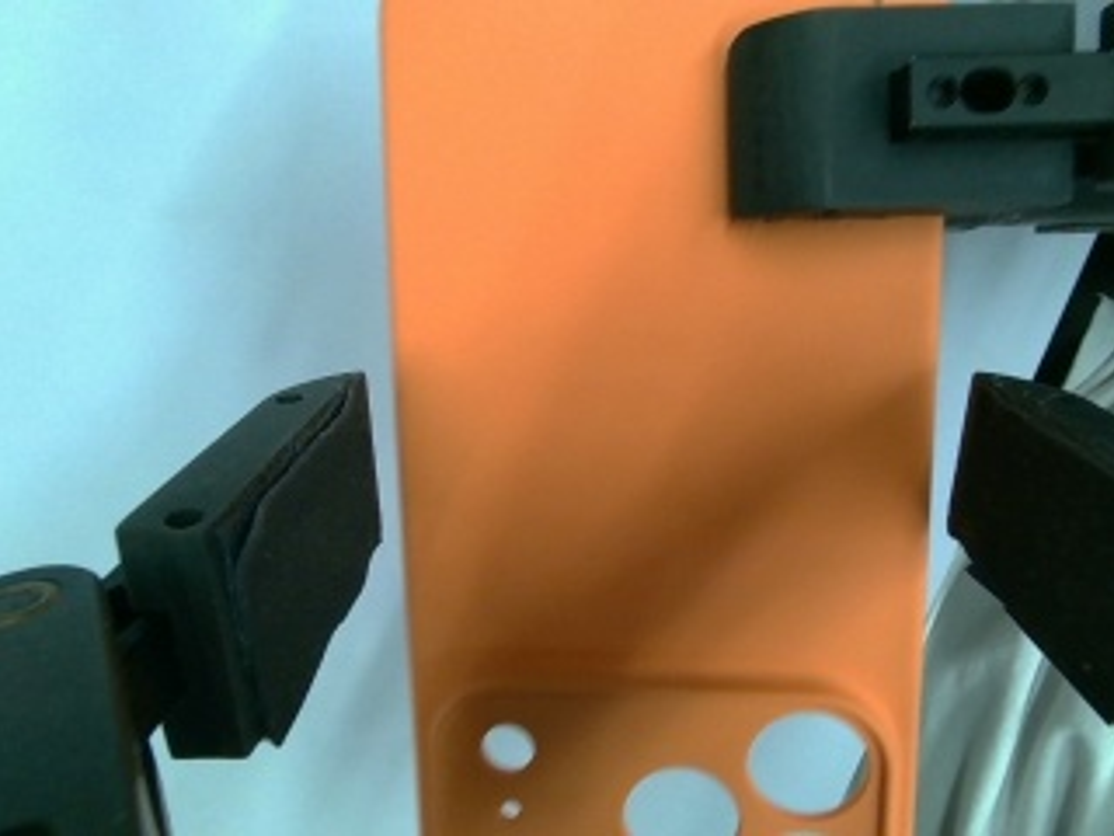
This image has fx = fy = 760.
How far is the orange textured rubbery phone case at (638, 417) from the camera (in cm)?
9.8
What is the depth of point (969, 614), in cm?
27.1
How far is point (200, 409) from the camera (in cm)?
15.8
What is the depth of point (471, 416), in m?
0.101
